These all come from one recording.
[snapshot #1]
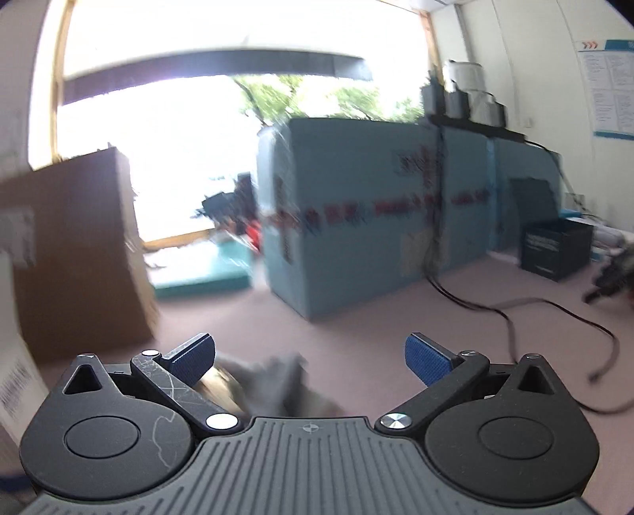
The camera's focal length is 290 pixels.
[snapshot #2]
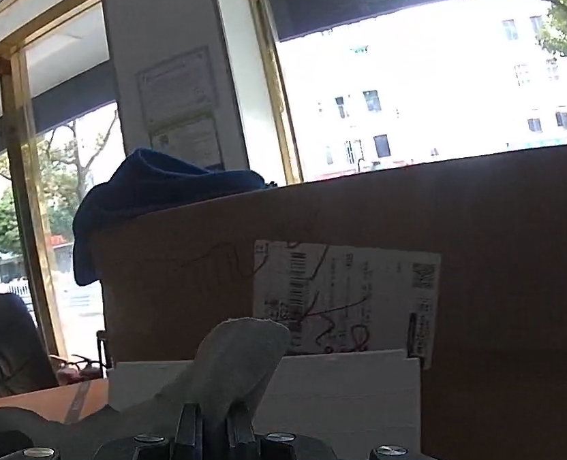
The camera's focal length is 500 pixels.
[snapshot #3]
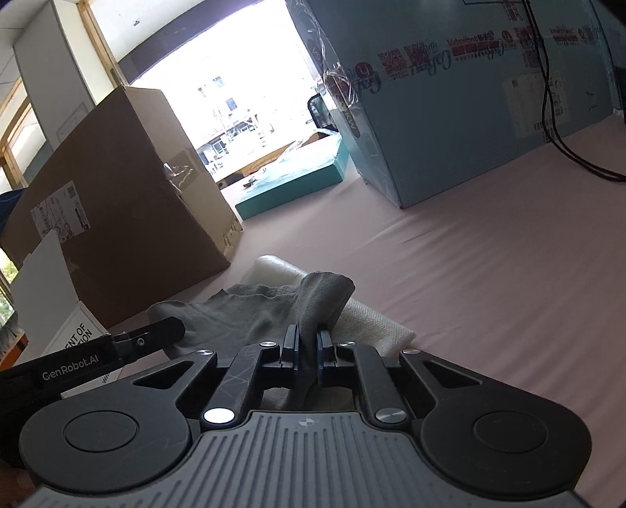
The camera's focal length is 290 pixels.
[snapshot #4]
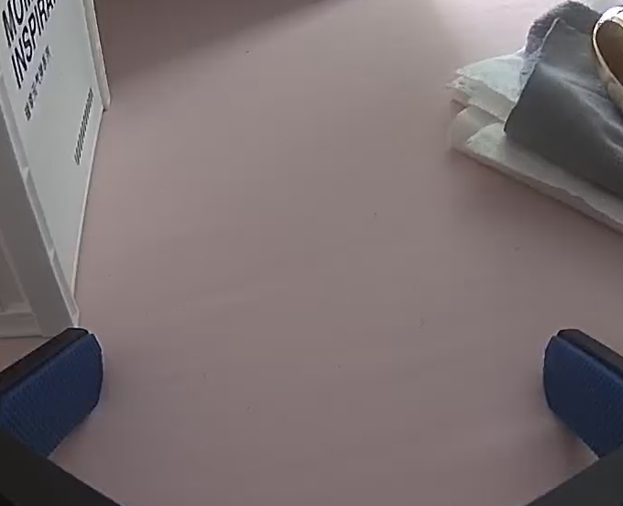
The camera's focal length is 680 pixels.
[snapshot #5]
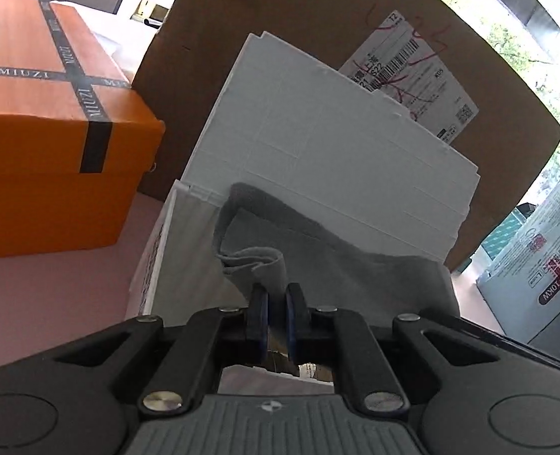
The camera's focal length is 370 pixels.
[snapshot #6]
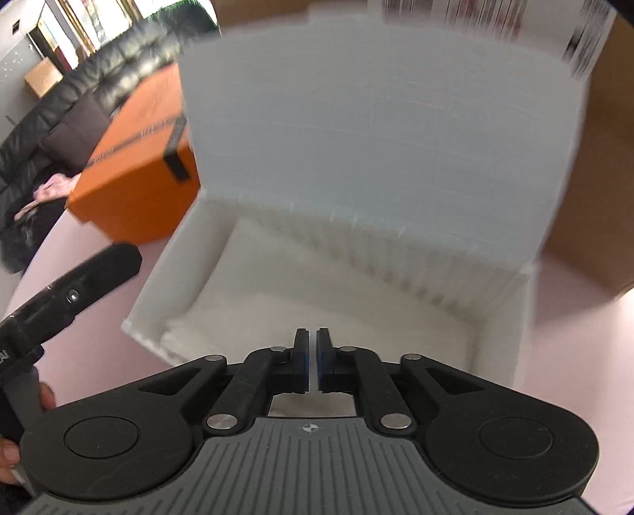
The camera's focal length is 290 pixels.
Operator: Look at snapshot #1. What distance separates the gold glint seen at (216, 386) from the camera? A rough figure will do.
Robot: 0.25 metres.
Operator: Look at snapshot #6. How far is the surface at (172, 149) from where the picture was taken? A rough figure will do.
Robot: 0.22 metres.
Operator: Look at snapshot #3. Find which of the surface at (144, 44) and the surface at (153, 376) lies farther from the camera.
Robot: The surface at (144, 44).
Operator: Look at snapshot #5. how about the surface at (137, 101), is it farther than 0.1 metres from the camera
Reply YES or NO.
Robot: YES.
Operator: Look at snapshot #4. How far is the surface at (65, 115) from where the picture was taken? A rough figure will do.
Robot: 0.18 metres.
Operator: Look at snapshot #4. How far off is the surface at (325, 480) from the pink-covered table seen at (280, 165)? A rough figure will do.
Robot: 0.11 metres.
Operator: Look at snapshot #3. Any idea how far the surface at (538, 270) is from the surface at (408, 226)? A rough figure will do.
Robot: 0.14 metres.
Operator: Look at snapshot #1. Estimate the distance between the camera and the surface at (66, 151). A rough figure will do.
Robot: 2.41 metres.
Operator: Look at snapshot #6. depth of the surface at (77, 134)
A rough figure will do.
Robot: 1.08 metres.
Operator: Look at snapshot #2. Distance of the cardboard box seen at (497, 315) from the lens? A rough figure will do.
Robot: 0.29 metres.
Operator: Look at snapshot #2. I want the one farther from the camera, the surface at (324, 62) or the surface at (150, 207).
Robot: The surface at (324, 62).
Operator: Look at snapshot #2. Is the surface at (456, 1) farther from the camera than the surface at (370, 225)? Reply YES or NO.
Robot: YES.
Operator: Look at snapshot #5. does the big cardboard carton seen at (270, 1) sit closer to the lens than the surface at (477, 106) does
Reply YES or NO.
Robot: YES.
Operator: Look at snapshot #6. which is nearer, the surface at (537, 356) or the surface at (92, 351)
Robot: The surface at (537, 356).
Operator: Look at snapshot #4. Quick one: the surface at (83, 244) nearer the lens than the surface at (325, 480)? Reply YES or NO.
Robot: NO.
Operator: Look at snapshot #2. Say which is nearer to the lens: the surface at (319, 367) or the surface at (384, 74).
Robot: The surface at (319, 367).
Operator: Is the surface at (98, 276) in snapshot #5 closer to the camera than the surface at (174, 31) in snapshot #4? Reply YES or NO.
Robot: YES.
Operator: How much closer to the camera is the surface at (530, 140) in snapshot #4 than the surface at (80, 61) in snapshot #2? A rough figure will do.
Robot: 2.99 metres.
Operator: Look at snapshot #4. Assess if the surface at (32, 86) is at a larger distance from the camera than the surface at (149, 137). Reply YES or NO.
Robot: NO.
